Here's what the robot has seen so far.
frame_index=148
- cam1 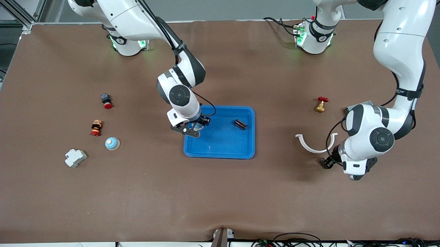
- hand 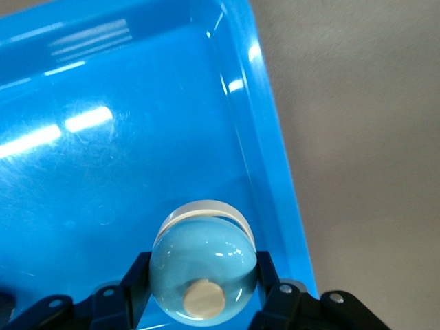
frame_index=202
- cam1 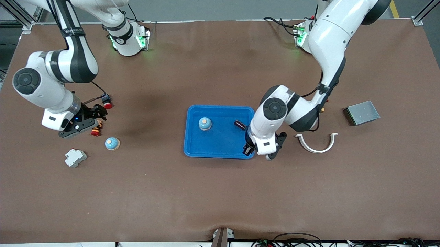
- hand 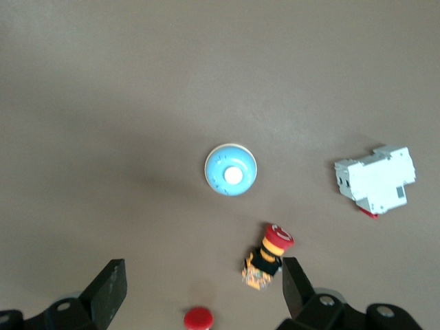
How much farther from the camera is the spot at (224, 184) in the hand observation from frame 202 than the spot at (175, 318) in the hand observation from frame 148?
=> 17.2 cm
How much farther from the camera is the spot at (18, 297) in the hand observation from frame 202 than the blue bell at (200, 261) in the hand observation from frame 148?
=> 22.8 cm
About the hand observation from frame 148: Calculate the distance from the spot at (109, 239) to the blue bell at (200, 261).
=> roughly 11.7 cm
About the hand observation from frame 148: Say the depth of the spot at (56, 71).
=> roughly 17.9 cm
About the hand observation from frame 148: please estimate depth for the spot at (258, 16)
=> roughly 17.3 cm
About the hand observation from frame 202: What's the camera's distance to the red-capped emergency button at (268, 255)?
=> roughly 32.9 cm
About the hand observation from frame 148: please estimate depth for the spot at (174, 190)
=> roughly 19.8 cm
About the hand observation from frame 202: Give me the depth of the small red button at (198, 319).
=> roughly 34.4 cm
